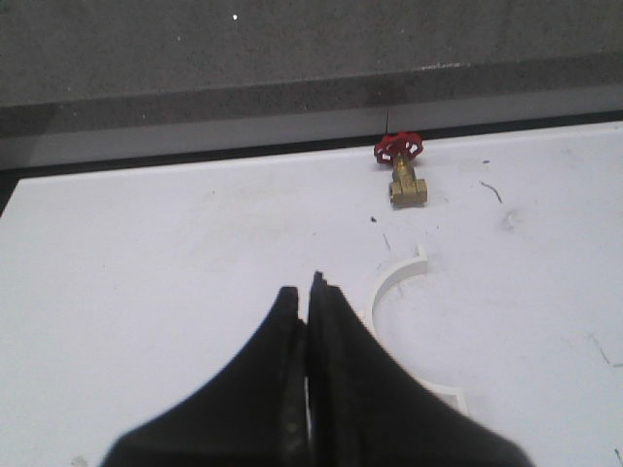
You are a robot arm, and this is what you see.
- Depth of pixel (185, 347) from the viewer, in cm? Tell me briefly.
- About 38.6 centimetres from the camera.
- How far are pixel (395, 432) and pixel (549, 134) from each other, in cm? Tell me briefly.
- About 54.4 centimetres.
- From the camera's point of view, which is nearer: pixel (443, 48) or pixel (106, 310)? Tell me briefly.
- It's pixel (106, 310).
